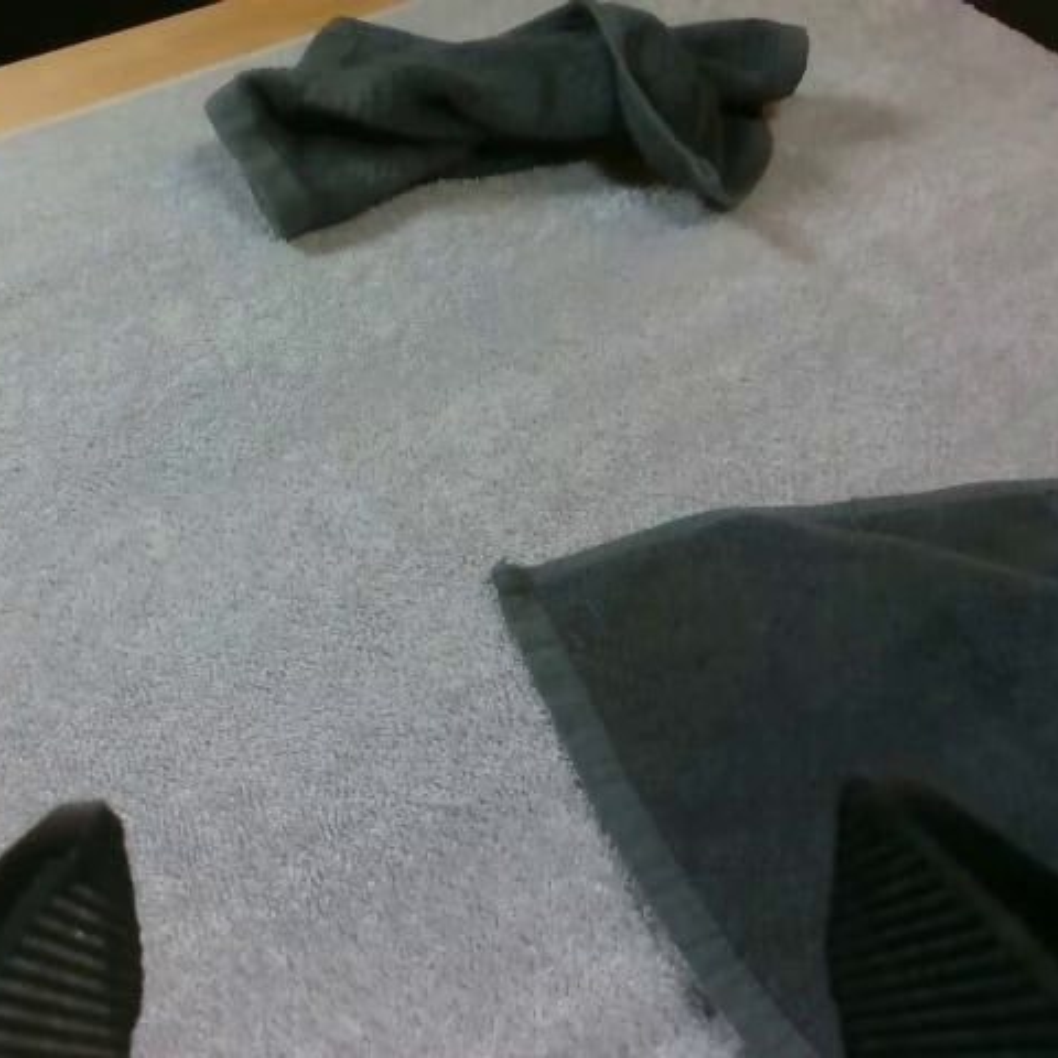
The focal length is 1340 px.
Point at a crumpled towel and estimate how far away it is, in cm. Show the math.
Pixel: (503, 100)
Opposite edges: (216, 134), (790, 96)
Apparent size = sqrt((790 - 216)^2 + (134 - 96)^2) = 575 px
True size: about 26.5 cm
Depth = focal length * true size / apparent size = 1340 * 26.5 / 575 = 61.8 cm
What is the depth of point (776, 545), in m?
0.463
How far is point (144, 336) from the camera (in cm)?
52.7
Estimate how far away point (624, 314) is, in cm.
54.6
